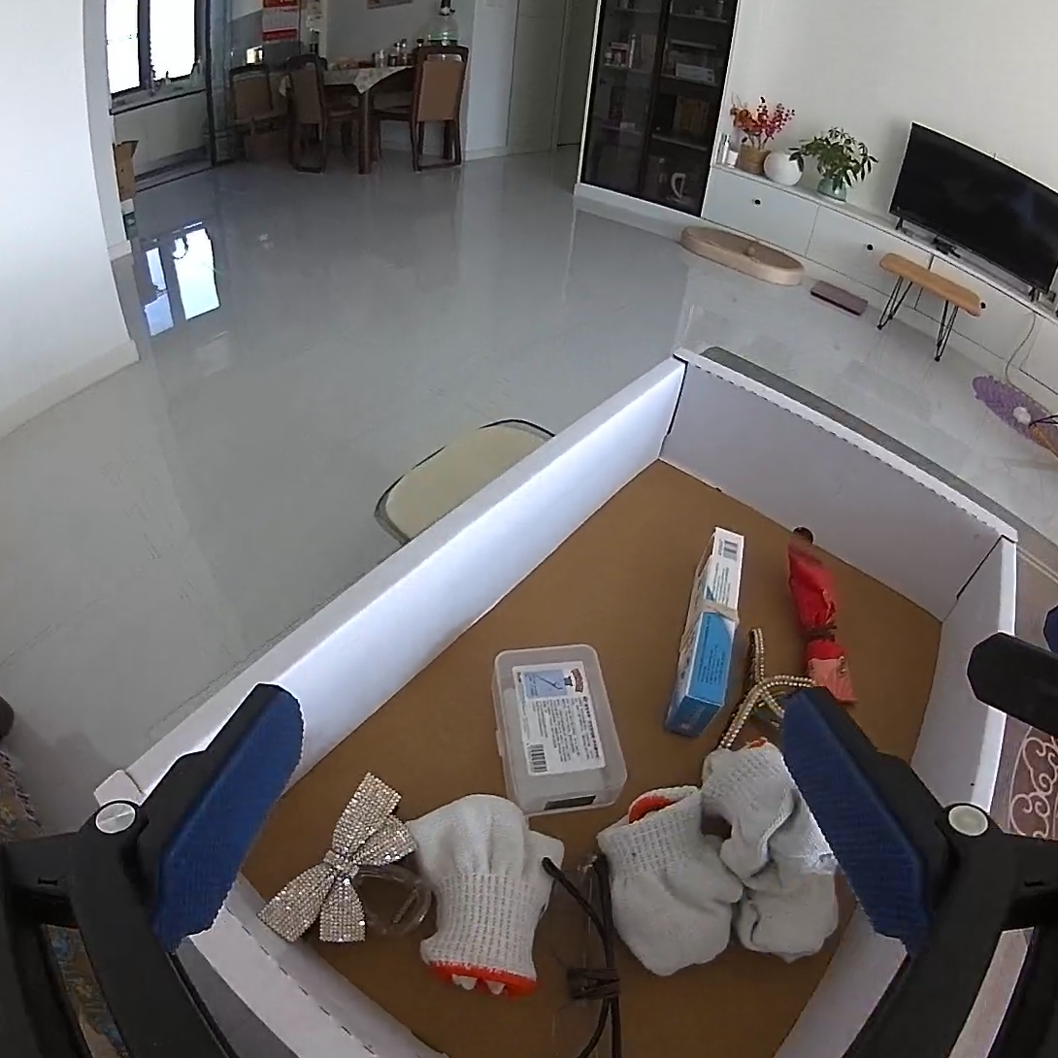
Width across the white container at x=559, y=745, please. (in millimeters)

around 61 mm

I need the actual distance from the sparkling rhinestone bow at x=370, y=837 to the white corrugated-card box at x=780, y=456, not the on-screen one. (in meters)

around 0.39 m

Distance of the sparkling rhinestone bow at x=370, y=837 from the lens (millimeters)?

around 238 mm

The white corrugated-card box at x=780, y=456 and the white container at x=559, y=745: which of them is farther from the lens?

the white corrugated-card box

